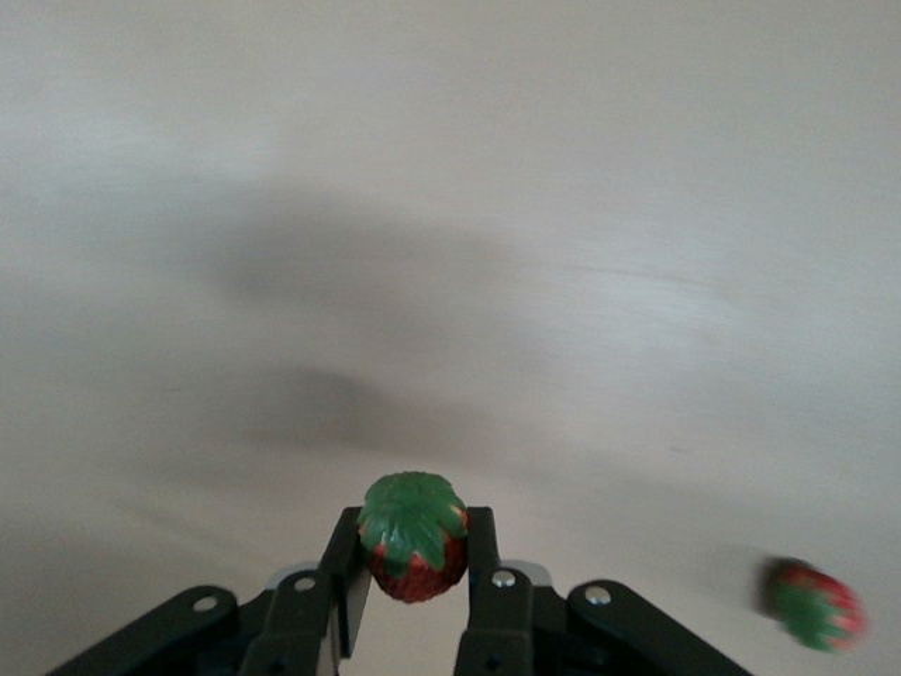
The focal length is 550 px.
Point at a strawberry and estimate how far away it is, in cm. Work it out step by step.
Position in the image: (411, 521)
Edges: (412, 472), (412, 602)
Span in pixels = 602 − 472 = 130 px
Actual span ≈ 3.2 cm
Depth = focal length × actual span ÷ span in pixels = 550 × 3.2 ÷ 130 = 13.5 cm
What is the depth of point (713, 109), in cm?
22.7
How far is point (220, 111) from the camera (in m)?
0.235
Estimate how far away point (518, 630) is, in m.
0.096
